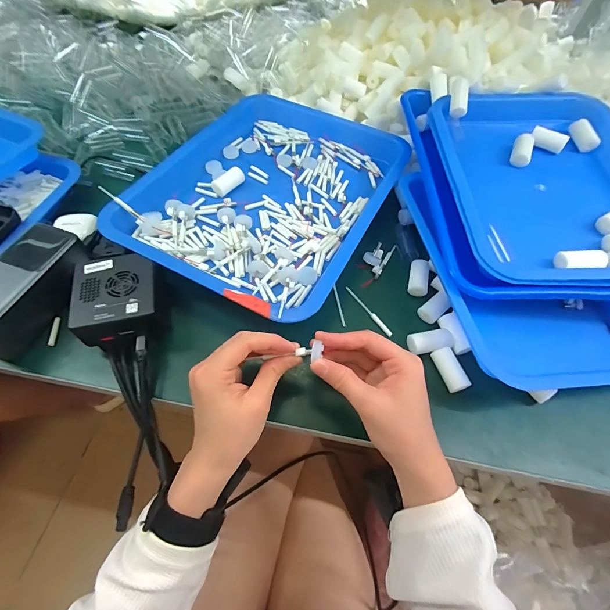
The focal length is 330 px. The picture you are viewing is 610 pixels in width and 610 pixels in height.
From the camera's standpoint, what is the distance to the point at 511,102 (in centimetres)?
43.1

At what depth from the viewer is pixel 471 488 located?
1.952 feet

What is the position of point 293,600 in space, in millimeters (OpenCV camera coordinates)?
(-14, 336, 373)

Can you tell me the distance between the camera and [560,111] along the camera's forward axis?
0.427 metres

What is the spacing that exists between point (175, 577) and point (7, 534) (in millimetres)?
925

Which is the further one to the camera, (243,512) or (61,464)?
(61,464)

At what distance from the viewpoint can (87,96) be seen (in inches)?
20.72

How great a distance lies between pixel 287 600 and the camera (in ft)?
1.227

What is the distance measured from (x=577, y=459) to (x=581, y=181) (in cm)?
31.0

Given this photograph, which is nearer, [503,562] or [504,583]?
[503,562]

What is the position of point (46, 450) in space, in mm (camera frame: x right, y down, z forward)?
(-696, 392, 883)

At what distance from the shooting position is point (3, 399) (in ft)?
2.319

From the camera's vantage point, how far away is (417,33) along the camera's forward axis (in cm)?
47.9

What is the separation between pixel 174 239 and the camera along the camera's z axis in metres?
0.368

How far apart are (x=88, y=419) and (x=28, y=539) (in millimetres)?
291

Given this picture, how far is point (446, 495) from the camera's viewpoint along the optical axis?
0.235 m

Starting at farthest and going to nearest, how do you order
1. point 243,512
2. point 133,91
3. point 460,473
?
point 460,473 > point 133,91 > point 243,512

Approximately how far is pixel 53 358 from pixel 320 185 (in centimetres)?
36.1

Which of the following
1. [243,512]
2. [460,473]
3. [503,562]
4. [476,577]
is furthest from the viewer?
[460,473]

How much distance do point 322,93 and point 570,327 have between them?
46.7 centimetres

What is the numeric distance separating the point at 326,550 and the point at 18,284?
44.0 centimetres

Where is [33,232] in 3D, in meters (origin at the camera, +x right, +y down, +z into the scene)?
(-0.281, -0.075, 0.339)
